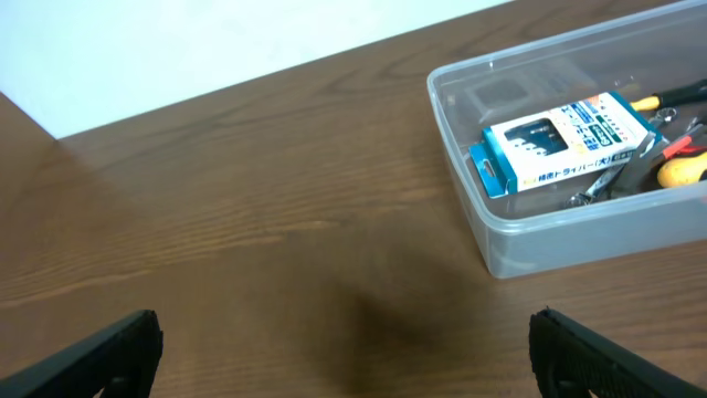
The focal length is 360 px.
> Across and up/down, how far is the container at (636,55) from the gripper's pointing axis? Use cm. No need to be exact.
27 centimetres to the right, 5 centimetres up
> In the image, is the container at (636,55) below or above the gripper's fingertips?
above
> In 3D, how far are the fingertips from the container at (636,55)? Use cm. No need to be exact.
41 centimetres
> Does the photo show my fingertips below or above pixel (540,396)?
above
